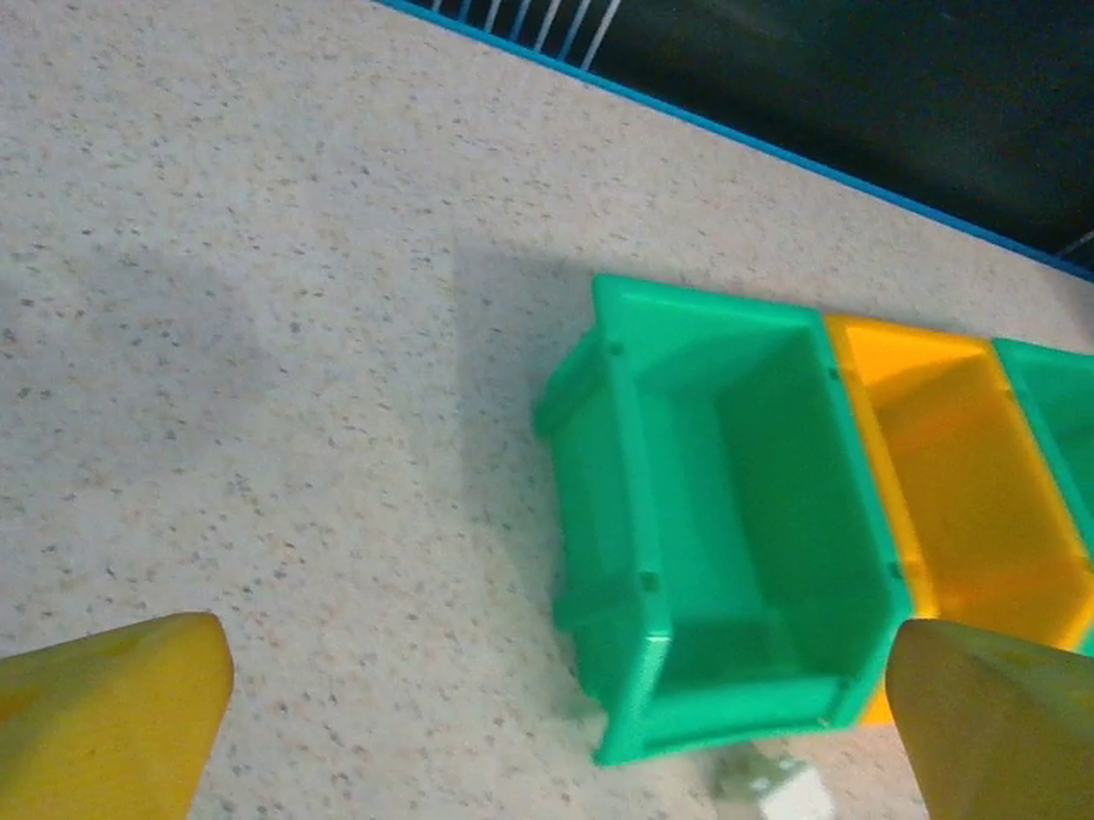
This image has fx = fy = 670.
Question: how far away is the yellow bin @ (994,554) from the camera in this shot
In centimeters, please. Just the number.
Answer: 34

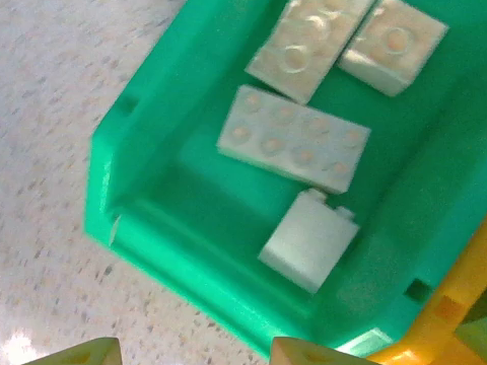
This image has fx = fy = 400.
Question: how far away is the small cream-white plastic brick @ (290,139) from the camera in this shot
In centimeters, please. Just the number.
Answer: 18

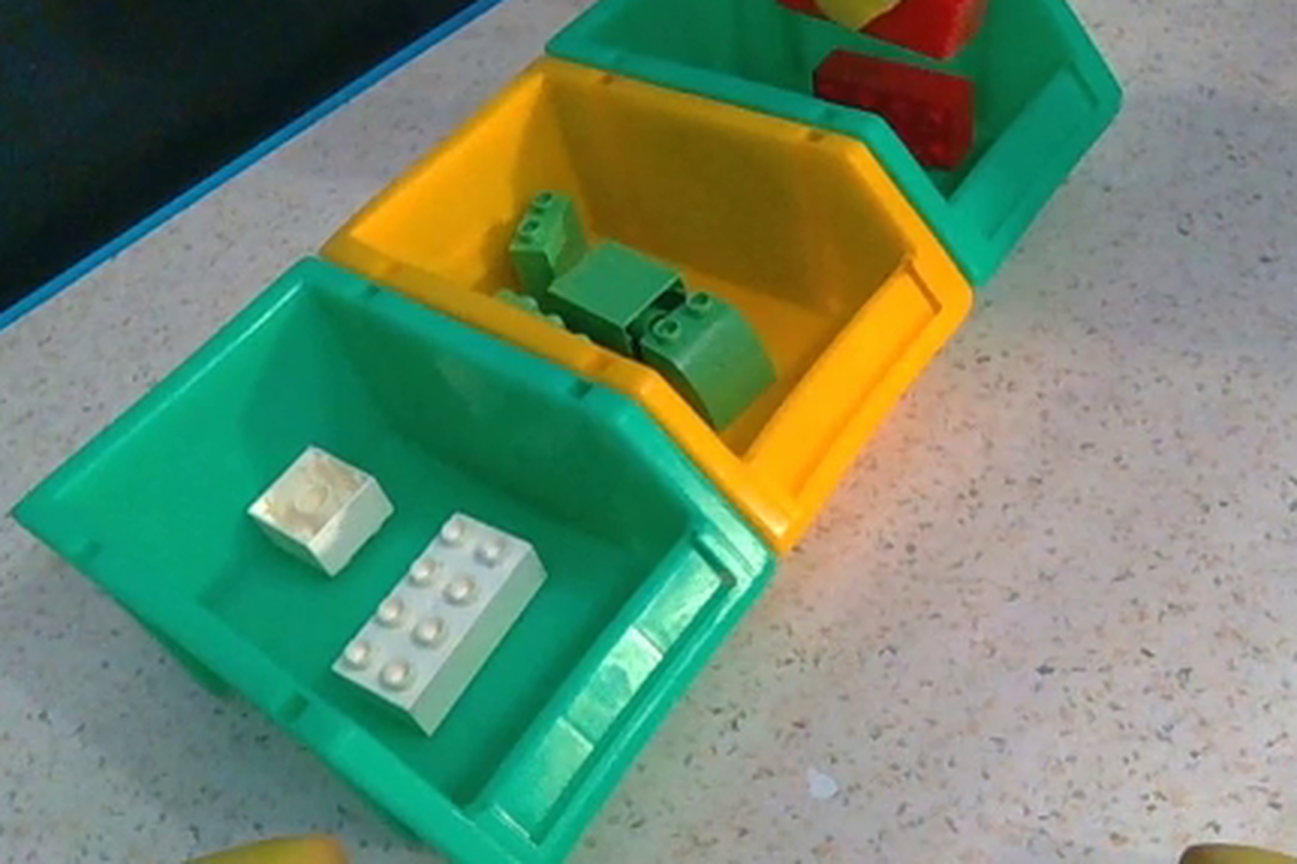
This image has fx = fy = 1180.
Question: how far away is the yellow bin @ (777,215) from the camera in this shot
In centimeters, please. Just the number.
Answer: 41

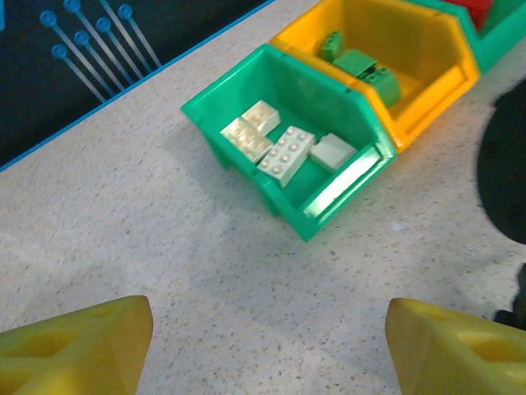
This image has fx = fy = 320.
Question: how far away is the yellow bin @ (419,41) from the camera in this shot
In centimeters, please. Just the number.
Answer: 33

